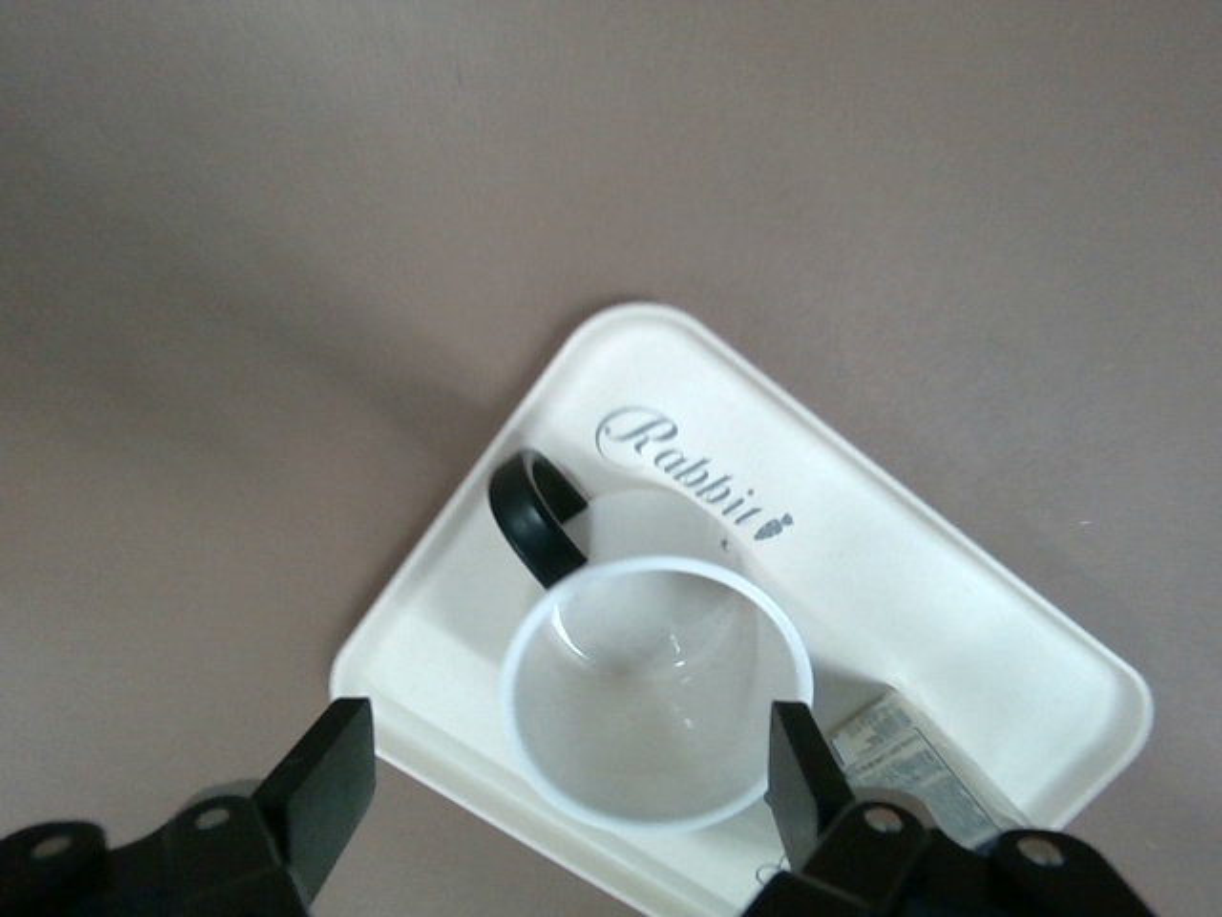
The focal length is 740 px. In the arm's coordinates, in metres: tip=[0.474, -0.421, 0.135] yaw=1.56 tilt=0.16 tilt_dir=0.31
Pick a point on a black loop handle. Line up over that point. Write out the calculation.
Black loop handle: pixel (531, 497)
Spot straight below the gripper: (574, 541)
Offset right in the picture ≈ -0.011 m
Offset up in the picture ≈ 0.039 m
Picture right, in the arm's axes = (cos(yaw), sin(yaw)) = (cos(1.56), sin(1.56)) = (0.011, 1.000)
Picture up, in the arm's axes = (-sin(yaw), cos(yaw)) = (-1.000, 0.011)
Move = offset right × picture right + offset up × picture up = -0.011 × (0.011, 1.000) + 0.039 × (-1.000, 0.011) = (-0.039, -0.011) m
Goal = tip + move = (0.474, -0.421) + (-0.039, -0.011) = (0.435, -0.432) m
Distance to move = √((-0.039)² + (-0.011)²) = 0.041 m
Already lined up (within 0.02 m)? 0.041 ≥ 0.02, so no
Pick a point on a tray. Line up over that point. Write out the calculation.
Tray: pixel (902, 606)
Spot straight below the gripper: (574, 541)
Offset right in the picture ≈ 0.136 m
Offset up in the picture ≈ -0.033 m
Picture right, in the arm's axes = (cos(yaw), sin(yaw)) = (cos(1.56), sin(1.56)) = (0.011, 1.000)
Picture up, in the arm's axes = (-sin(yaw), cos(yaw)) = (-1.000, 0.011)
Move = offset right × picture right + offset up × picture up = 0.136 × (0.011, 1.000) + (-0.033) × (-1.000, 0.011) = (0.034, 0.136) m
Goal = tip + move = (0.474, -0.421) + (0.034, 0.136) = (0.508, -0.285) m
Distance to move = √(0.034² + 0.136²) = 0.140 m
Already lined up (within 0.02 m)? 0.140 ≥ 0.02, so no
